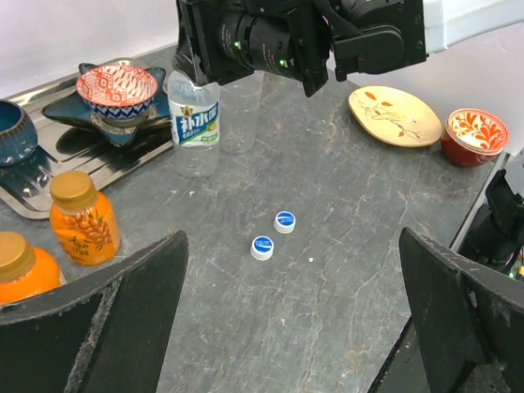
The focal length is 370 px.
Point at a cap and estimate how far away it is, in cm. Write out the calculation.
Location: (14, 259)
Edge pixels: (14, 232), (14, 279)
Size in pixels = 279 - 232 = 47 px
Real size ~ 4.2 cm
Depth = focal length * real size / size in pixels = 370 * 4.2 / 47 = 33.1 cm
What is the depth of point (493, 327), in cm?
7.9
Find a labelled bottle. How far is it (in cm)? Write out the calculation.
Location: (193, 104)
Edge pixels: (171, 123), (218, 123)
Size in pixels = 218 - 171 = 47 px
Real size ~ 6.1 cm
Depth = focal length * real size / size in pixels = 370 * 6.1 / 47 = 48.0 cm
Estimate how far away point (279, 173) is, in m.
0.61
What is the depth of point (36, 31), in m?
0.61
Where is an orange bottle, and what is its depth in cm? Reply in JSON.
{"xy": [82, 217], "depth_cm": 38.8}
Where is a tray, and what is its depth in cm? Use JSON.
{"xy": [66, 148], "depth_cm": 55.6}
